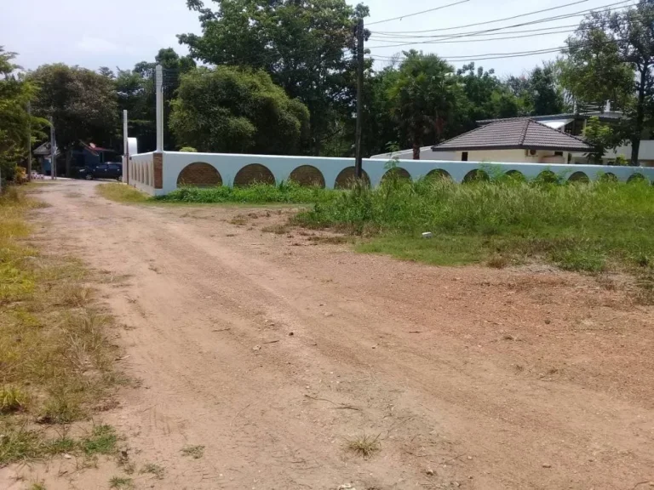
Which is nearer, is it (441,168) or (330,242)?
(330,242)

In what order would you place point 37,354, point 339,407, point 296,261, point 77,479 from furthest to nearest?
point 296,261 > point 37,354 > point 339,407 > point 77,479

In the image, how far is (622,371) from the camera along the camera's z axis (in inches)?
206

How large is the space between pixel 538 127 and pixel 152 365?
3490 cm

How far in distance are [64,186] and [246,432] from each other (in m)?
36.1

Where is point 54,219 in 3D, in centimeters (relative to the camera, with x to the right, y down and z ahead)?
(-814, -78, 1791)

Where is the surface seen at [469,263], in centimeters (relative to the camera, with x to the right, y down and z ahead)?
(243, 31, 1023)

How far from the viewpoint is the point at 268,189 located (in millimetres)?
26172

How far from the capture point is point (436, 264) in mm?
10250

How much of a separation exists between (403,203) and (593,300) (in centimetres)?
893

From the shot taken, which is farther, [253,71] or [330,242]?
[253,71]

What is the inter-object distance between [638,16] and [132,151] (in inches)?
1228

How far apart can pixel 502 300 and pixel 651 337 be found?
1.97 meters

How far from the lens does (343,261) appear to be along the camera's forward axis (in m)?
10.8

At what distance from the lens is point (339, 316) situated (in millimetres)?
7227

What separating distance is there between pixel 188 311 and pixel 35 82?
2122cm

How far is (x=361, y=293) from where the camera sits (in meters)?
8.29

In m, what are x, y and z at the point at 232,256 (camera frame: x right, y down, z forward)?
(-1.81, 0.22, 11.45)

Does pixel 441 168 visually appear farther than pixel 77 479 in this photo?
Yes

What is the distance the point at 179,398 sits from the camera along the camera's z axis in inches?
191

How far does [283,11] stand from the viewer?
143 feet

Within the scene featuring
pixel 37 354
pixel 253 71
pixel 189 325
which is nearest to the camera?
pixel 37 354

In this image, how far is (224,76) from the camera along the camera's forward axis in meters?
36.8
